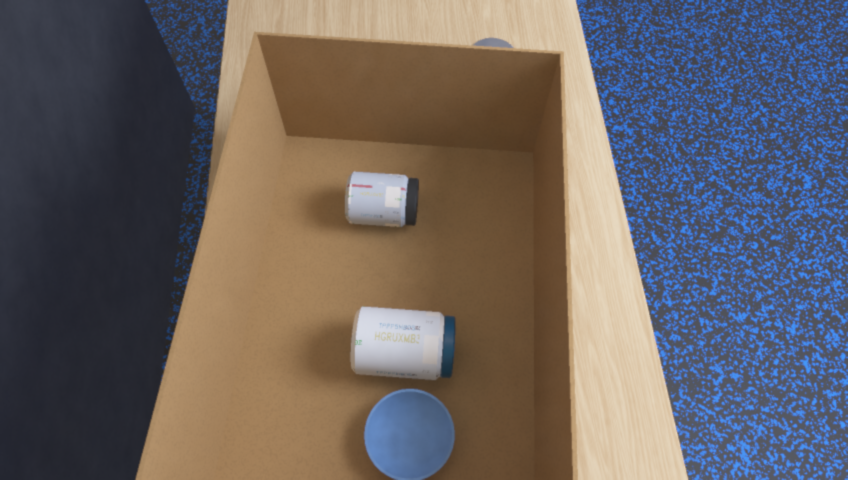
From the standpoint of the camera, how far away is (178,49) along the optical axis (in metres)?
2.16

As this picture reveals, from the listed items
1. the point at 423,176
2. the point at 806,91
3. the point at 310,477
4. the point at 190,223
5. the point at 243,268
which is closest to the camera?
the point at 310,477

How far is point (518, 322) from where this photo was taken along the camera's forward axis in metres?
0.89

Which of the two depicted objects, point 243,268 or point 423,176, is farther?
point 423,176

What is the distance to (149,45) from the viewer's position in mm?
1685

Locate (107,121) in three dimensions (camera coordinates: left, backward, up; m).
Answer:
(0.688, -1.415, 0.257)

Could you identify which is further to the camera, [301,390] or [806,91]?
[806,91]

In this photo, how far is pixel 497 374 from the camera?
33.81 inches

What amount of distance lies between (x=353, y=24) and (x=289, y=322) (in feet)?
1.84

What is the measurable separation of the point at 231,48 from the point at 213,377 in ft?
2.01

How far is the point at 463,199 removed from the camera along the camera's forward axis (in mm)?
983

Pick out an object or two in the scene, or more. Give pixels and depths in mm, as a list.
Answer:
- jar [403, 343]: 791 mm

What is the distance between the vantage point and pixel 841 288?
1786 mm

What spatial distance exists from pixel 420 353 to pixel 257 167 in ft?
1.11

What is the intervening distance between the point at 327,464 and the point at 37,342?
24.49 inches

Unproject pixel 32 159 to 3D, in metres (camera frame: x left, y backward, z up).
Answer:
(0.670, -1.115, 0.138)

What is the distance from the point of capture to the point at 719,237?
185.6 cm

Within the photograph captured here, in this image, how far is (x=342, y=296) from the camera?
90.8cm
